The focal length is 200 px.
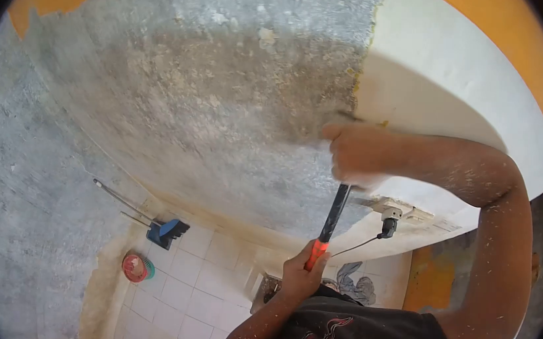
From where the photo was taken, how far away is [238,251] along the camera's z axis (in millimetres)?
1738

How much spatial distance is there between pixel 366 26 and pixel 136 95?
475 mm

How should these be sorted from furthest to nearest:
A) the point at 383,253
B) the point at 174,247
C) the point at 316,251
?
the point at 174,247 > the point at 383,253 > the point at 316,251

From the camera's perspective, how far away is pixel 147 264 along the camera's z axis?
150.5 cm

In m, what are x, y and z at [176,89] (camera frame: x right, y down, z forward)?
(-0.176, -0.152, 0.331)

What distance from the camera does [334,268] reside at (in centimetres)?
171.8

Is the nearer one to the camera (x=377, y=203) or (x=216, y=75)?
(x=216, y=75)

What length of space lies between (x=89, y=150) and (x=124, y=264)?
1090 mm

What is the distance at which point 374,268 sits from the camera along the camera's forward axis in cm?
166.2

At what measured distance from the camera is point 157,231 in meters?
1.688

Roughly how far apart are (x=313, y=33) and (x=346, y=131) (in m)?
0.128

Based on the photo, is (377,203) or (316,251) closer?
(316,251)

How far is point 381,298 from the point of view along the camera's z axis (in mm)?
1579

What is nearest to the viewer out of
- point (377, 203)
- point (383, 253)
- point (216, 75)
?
point (216, 75)

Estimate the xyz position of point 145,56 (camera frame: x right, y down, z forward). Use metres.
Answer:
(-0.219, -0.202, 0.265)

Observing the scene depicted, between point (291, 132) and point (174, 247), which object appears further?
point (174, 247)

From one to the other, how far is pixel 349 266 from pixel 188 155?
181.3cm

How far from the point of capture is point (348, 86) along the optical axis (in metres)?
0.225

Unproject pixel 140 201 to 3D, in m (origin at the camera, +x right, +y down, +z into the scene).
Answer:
(-1.177, 0.280, 1.544)

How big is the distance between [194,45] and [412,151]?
12.58 inches

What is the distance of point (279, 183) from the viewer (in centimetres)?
53.8

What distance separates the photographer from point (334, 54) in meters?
0.194

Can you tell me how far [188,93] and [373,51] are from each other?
0.310 m
